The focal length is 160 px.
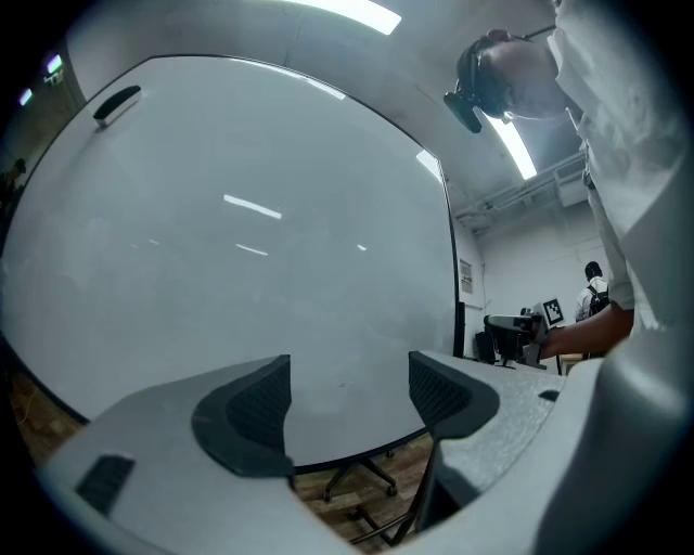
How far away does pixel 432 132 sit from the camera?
1.67m

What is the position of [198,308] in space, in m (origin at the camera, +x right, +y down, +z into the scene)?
(-0.185, 0.040, 0.159)

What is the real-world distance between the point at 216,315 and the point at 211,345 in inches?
1.47

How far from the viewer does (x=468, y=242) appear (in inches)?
117.40

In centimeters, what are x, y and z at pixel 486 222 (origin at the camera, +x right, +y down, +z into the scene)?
(289.5, -112.3, 277.7)

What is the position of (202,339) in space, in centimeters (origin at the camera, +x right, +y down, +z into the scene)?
(-18.0, 7.9, 15.4)

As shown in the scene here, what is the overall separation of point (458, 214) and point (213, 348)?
3703mm

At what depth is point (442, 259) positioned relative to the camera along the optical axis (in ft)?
1.28

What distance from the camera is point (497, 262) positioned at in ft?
8.97

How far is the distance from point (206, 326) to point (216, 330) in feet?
0.04

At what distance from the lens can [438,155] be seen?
196.0 centimetres

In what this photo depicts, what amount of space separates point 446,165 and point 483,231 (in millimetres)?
1940

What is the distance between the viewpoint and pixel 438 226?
1.359ft

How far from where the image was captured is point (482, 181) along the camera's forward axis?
83.81 inches

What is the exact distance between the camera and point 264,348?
0.613 ft

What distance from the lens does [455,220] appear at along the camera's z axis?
2902 millimetres

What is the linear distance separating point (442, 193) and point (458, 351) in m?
0.49

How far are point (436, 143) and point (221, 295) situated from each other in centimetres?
287.3
